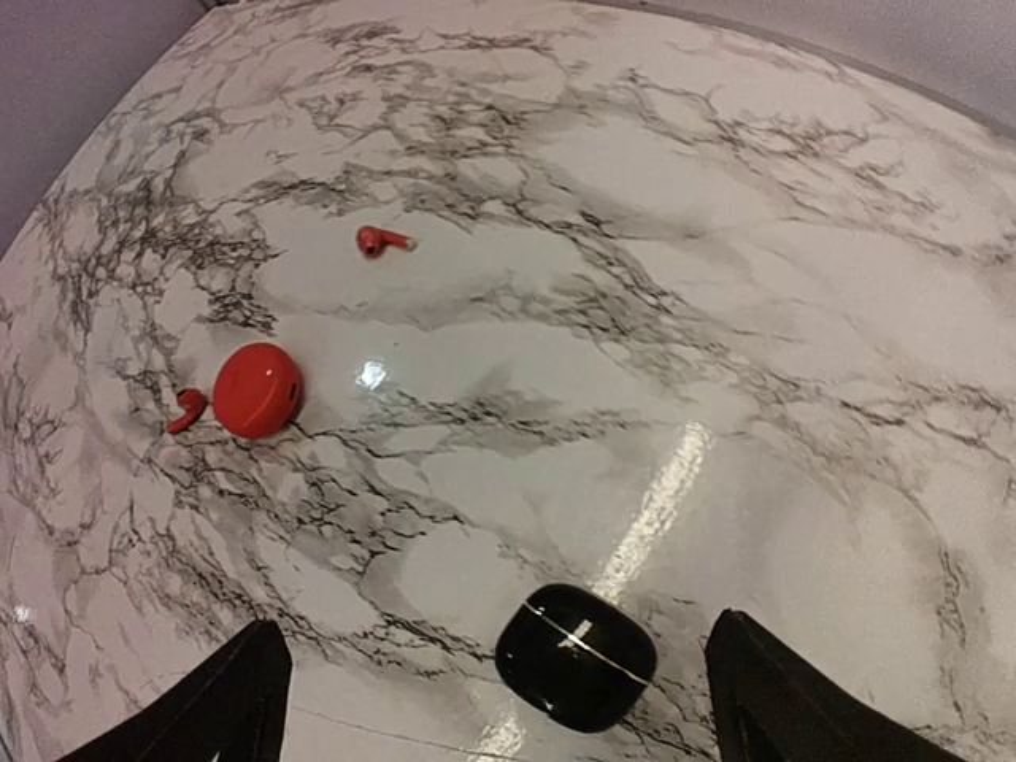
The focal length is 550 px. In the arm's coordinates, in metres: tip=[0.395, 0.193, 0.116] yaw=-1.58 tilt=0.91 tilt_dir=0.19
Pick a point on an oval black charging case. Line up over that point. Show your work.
Oval black charging case: at (569, 651)
Spot straight below the gripper: (560, 636)
Offset right in the picture ≈ 0.002 m
Offset up in the picture ≈ -0.005 m
Picture right, in the arm's axes = (cos(yaw), sin(yaw)) = (cos(-1.58), sin(-1.58)) = (-0.009, -1.000)
Picture up, in the arm's axes = (-sin(yaw), cos(yaw)) = (1.000, -0.009)
Move = offset right × picture right + offset up × picture up = 0.002 × (-0.009, -1.000) + (-0.005) × (1.000, -0.009) = (-0.005, -0.002) m
New position = tip + move = (0.395, 0.193) + (-0.005, -0.002) = (0.390, 0.191) m
Distance to move = √((-0.005)² + (-0.002)²) = 0.005 m
Lined up before moving (within 0.02 m)? 0.005 < 0.02, so yes
